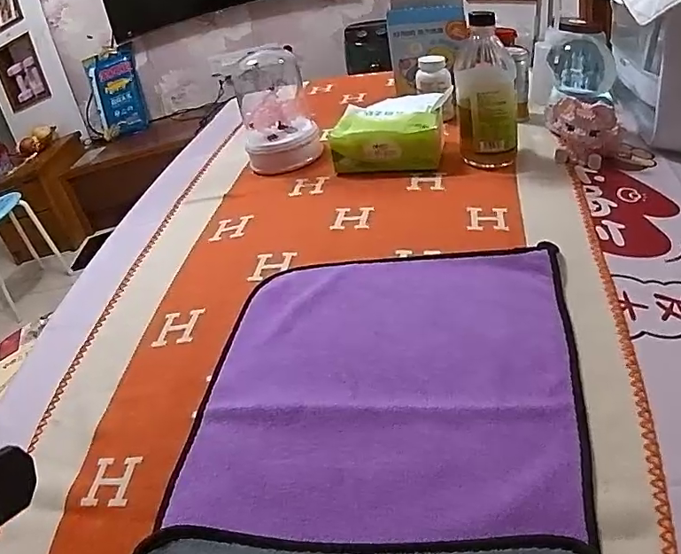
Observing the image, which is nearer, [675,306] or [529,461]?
[529,461]

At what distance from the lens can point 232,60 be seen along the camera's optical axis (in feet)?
7.824

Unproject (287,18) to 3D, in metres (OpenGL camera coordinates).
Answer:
(-0.259, 1.177, -2.236)

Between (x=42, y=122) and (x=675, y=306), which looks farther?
(x=42, y=122)

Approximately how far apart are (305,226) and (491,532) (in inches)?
16.40

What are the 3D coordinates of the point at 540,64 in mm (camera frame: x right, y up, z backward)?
(303, 363, -795)

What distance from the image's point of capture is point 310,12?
2206 millimetres

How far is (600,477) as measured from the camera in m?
0.307

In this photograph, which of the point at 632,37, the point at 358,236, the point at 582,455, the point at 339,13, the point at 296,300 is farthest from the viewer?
the point at 339,13

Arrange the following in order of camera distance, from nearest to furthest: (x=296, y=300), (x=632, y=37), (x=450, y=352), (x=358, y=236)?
(x=450, y=352) < (x=296, y=300) < (x=358, y=236) < (x=632, y=37)

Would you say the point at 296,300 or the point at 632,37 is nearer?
the point at 296,300

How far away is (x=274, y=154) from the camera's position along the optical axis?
74.3 centimetres

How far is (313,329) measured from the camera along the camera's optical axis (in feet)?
1.536

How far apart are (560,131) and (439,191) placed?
187mm

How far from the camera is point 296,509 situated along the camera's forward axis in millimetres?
329

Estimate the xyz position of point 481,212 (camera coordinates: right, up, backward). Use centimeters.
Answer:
(15.2, 7.6, -58.6)

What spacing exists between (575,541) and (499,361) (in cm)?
16.2

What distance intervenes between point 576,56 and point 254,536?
0.705 meters

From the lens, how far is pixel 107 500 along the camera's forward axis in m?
0.371

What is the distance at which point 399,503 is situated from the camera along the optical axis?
0.318m

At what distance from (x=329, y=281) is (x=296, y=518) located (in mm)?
246

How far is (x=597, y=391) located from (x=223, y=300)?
0.360 m

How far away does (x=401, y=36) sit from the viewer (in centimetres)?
81.1
